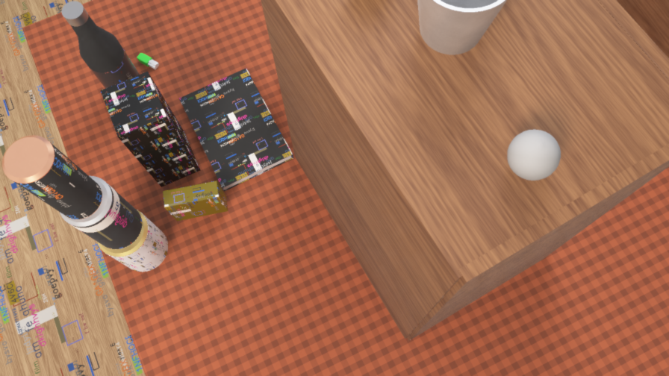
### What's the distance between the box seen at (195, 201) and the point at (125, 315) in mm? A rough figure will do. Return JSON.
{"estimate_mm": 208}

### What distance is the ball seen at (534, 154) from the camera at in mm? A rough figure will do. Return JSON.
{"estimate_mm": 447}

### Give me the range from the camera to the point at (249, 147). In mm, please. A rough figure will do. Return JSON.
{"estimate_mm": 981}

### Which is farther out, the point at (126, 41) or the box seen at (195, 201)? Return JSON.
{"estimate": "point at (126, 41)"}

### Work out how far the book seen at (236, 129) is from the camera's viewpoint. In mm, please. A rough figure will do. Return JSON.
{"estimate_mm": 993}

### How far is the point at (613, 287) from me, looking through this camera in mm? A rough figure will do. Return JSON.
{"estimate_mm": 907}

